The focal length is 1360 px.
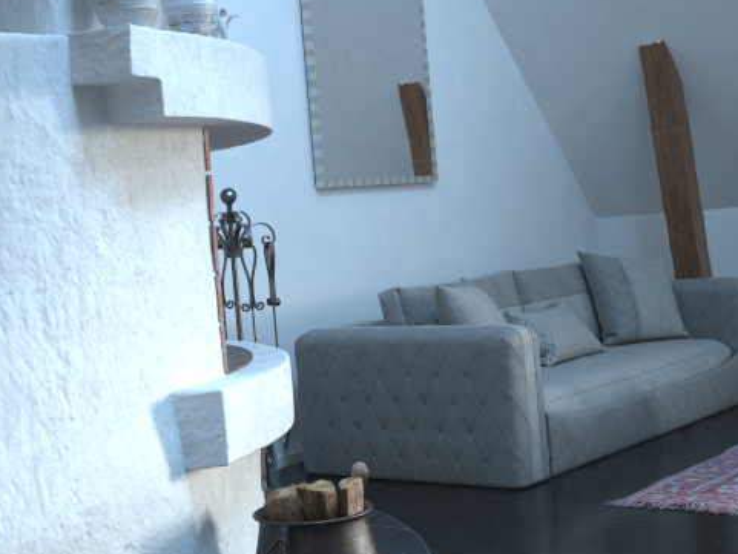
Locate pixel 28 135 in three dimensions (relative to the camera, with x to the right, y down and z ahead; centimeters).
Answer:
(-83, -34, 326)

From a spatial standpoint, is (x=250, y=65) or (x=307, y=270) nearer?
(x=250, y=65)

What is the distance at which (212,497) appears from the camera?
12.3 ft

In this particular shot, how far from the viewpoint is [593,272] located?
6.92 meters

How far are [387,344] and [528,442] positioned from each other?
0.69 metres

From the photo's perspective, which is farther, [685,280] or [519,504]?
[685,280]

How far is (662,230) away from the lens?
8220 mm

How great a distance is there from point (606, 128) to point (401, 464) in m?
3.12

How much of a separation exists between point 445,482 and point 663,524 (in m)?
1.09

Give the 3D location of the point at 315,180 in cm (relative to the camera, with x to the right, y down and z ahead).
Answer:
(-25, -45, 633)

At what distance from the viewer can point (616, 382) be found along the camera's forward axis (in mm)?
5949

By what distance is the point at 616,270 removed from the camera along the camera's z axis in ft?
22.6

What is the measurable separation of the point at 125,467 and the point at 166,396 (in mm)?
274

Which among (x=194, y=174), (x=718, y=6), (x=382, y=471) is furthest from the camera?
(x=718, y=6)

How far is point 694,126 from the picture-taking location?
7.61 metres

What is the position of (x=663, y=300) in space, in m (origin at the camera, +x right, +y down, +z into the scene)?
(1.46, 0.11, 6.90)

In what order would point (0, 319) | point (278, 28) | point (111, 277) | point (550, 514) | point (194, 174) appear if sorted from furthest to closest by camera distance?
point (278, 28)
point (550, 514)
point (194, 174)
point (111, 277)
point (0, 319)

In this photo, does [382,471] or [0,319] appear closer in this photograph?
[0,319]

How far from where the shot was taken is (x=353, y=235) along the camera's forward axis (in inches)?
257

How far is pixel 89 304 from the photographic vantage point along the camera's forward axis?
337 cm

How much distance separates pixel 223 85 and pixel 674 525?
2071mm

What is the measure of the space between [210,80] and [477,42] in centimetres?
408

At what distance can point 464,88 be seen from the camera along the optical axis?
736cm
